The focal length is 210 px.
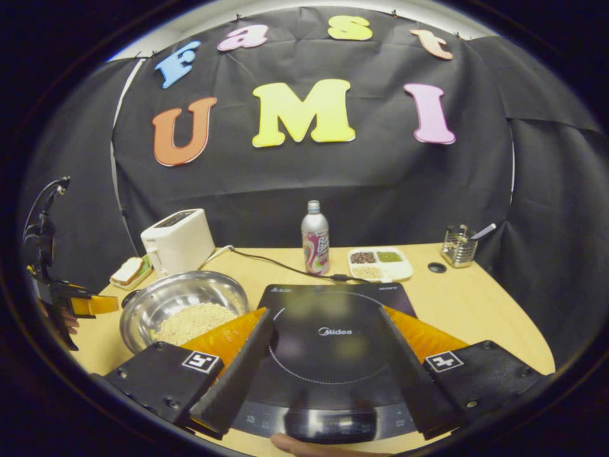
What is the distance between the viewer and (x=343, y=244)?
75.9cm

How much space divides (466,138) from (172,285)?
1.08 meters

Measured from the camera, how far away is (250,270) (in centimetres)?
55.9

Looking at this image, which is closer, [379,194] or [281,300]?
[281,300]

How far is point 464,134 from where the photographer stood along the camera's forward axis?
0.51 m

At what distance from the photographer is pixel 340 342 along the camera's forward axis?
0.809ft

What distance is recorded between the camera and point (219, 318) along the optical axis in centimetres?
33.5

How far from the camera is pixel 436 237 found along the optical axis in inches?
26.91

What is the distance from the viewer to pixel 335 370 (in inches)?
7.53

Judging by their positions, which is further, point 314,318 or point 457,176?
point 457,176

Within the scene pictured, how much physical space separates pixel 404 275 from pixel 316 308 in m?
0.24

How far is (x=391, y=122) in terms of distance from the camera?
0.57m

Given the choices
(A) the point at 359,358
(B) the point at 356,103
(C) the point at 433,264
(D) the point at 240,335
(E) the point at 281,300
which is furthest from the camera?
(B) the point at 356,103

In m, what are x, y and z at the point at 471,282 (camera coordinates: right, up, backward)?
(0.406, -0.148, -0.355)

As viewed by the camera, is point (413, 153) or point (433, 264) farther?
point (413, 153)

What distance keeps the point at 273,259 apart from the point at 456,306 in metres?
0.51

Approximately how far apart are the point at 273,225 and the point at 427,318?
612 mm

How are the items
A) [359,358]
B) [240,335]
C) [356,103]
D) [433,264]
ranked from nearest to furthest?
[240,335] → [359,358] → [433,264] → [356,103]

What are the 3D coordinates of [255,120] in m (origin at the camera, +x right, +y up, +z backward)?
(-0.180, 0.434, -0.613)

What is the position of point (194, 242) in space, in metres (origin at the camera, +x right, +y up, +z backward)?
(-0.335, -0.044, -0.551)

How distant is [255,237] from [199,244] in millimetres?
249

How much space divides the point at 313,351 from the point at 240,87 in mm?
900

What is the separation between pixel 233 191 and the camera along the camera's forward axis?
719mm
